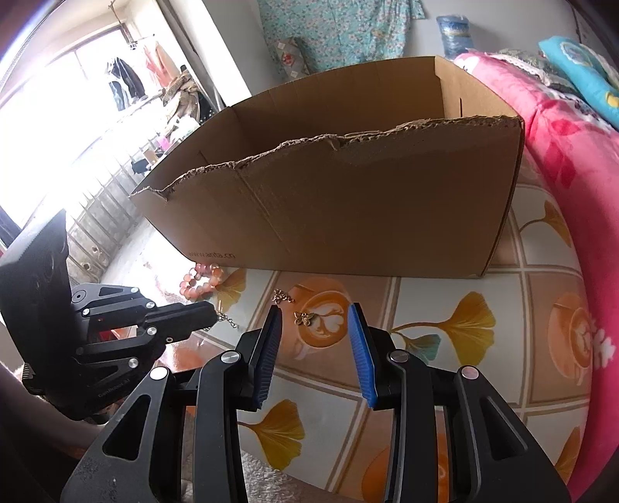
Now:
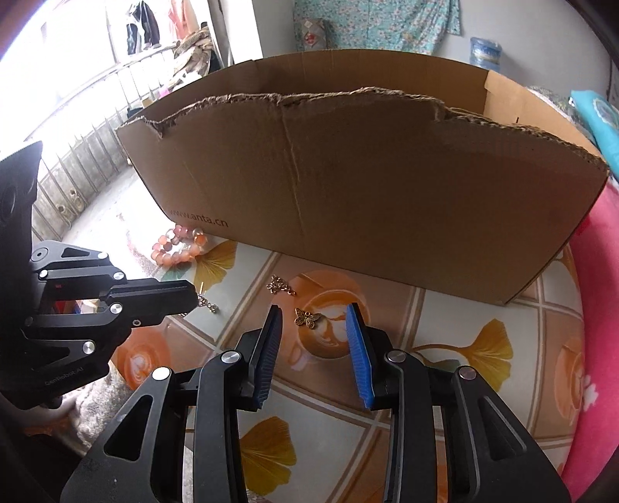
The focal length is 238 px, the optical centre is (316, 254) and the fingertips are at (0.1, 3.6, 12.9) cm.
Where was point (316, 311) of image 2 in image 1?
[310, 312]
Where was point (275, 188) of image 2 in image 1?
[256, 223]
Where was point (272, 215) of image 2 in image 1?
[262, 243]
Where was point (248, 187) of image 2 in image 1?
[238, 226]
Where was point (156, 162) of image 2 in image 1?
[168, 219]
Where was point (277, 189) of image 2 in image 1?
[258, 223]
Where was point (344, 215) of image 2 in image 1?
[309, 233]
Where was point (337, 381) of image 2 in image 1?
[333, 365]
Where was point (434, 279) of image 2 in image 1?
[405, 267]
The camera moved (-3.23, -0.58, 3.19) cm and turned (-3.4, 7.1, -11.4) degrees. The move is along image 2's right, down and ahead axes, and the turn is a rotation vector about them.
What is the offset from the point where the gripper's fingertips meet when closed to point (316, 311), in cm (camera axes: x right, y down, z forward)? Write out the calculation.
In image 1: (310, 312)
Lens distortion: small
Without the rotation = (310, 312) rotated by (3.4, -7.1, 11.4) degrees = (271, 293)
Shift in x = 271 - 316 = -45 px
Pixels from centre = 271 - 316 = -45 px
Depth = (focal length * move right - pixels from centre * move ahead) / shift = (238 * (-3.23) - (-45) * 3.19) / (-45) = (-768.74 - (-143.55)) / (-45) = -625.19 / (-45) = 13.9 cm
Right of the camera = (x - centre x) * depth / focal length = (316 - 316) * 13.9 / 238 = 0.0 cm
Down from the camera = (y - centre y) * depth / focal length = (311 - 254) * 13.9 / 238 = 3.3 cm
From the fingertips = (right, down, depth) - fingertips = (0.0, 3.3, 13.9) - (0.1, 3.6, 12.9) = (-0.1, -0.3, 1.0) cm
Would the fingertips close on that exact spot? maybe
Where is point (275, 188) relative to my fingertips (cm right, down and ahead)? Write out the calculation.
In image 1: (256, 223)
Lens distortion: small
Without the rotation = (256, 223) rotated by (3.4, -7.1, 11.4) degrees = (232, 192)
Shift in x = 232 - 275 = -43 px
Pixels from centre = 232 - 316 = -84 px
Depth = (focal length * move right - pixels from centre * move ahead) / shift = (238 * (-3.23) - (-84) * 3.19) / (-43) = (-768.74 - (-267.96)) / (-43) = -500.78 / (-43) = 11.6 cm
Right of the camera: about -2.1 cm
Down from the camera: about -3.4 cm
From the fingertips = (right, down, depth) - fingertips = (-2.1, -3.4, 11.6) - (0.1, 3.6, 12.9) = (-2.2, -7.0, -1.3) cm
Would the fingertips close on that exact spot? no
